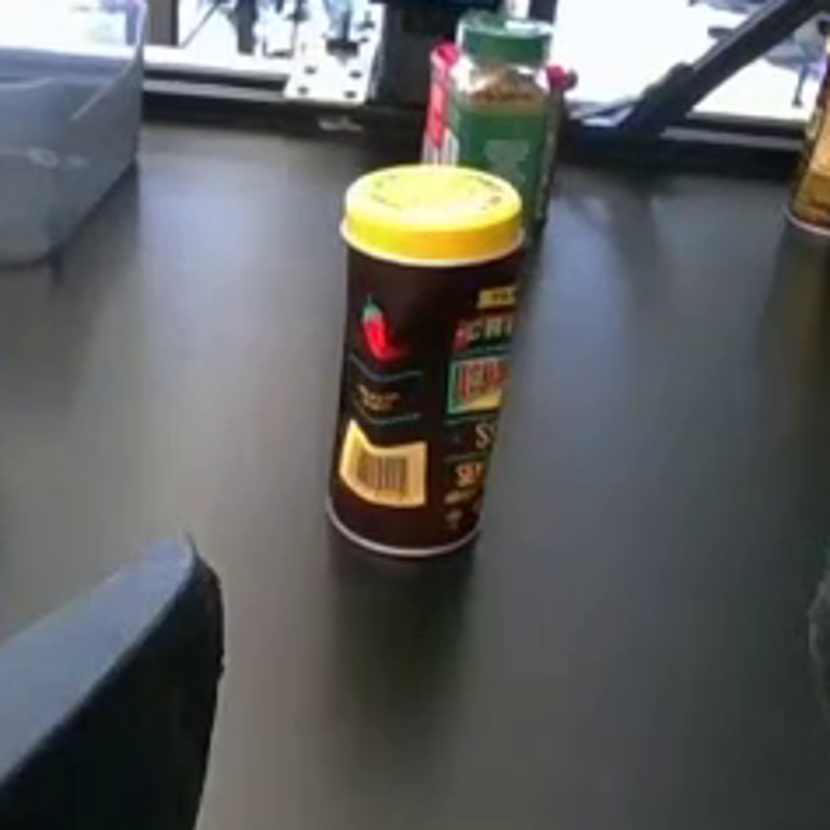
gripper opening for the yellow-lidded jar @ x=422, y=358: 4.9 cm
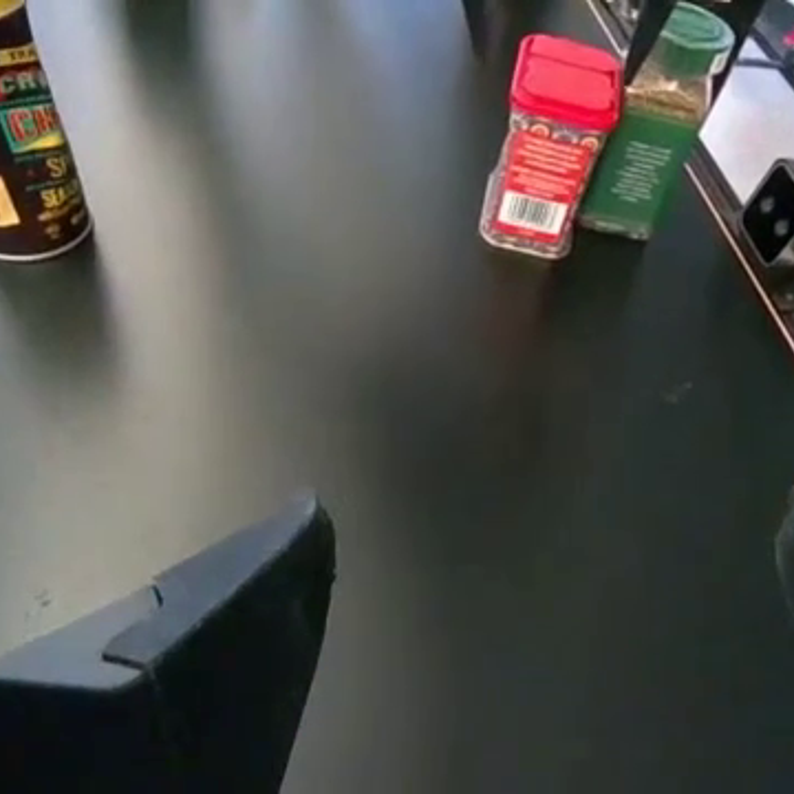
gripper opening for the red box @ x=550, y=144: 4.2 cm
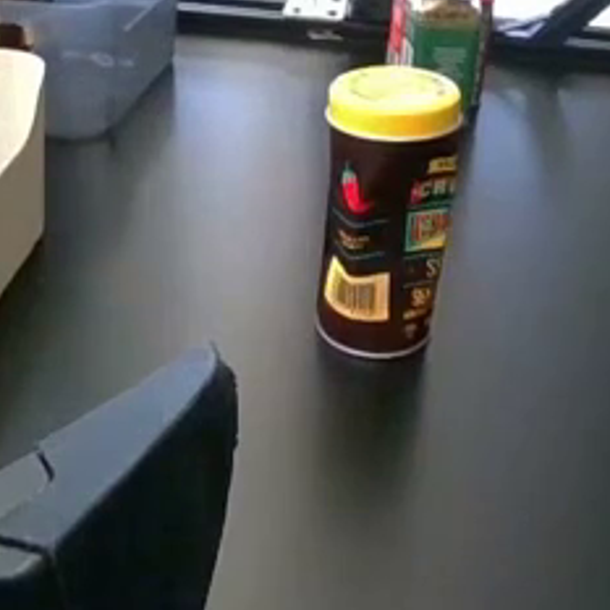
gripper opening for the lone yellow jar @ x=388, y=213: 4.9 cm
